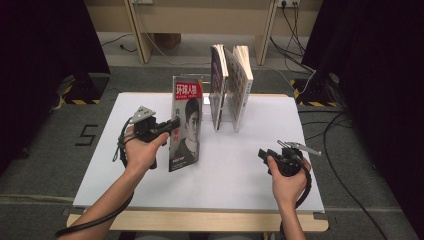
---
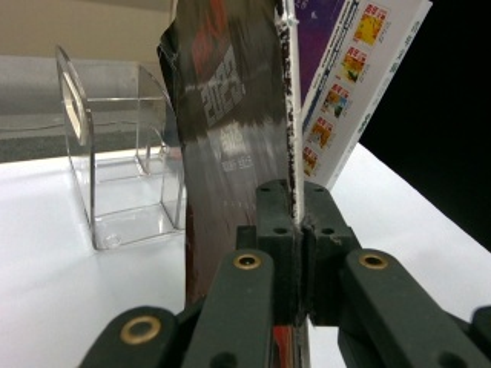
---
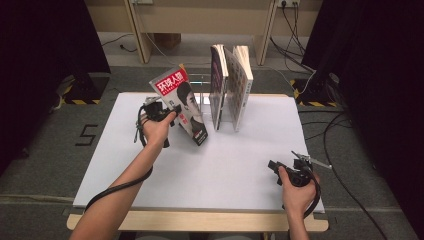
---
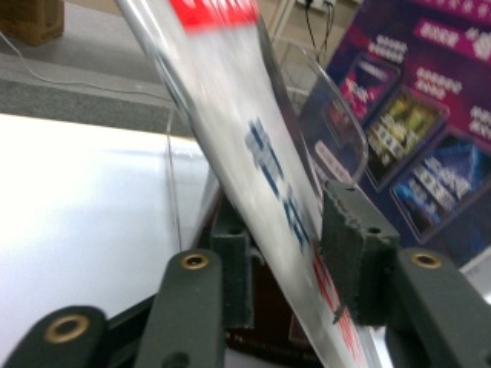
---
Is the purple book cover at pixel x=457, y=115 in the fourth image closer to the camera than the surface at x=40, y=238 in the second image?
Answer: Yep.
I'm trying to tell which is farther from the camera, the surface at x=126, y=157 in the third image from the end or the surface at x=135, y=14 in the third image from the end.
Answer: surface at x=135, y=14 in the third image from the end
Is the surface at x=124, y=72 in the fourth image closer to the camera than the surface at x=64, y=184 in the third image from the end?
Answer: Nope.
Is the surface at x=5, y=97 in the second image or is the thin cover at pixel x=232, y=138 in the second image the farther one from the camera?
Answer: surface at x=5, y=97 in the second image
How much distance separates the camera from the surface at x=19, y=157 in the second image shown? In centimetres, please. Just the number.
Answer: 135.9
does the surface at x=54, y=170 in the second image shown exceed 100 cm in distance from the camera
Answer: Nope.
